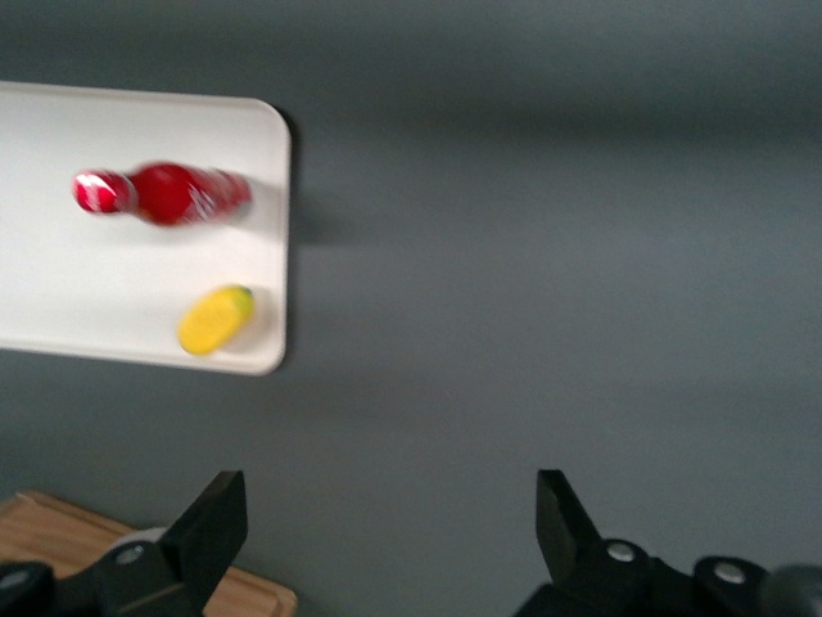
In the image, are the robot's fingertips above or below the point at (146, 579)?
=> Above.
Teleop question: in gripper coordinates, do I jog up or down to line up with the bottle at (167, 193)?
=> Up.
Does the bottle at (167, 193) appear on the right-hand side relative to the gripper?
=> No.
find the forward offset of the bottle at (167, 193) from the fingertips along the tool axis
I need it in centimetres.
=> 20.1 cm.
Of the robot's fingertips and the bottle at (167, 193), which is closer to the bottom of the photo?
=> The robot's fingertips.
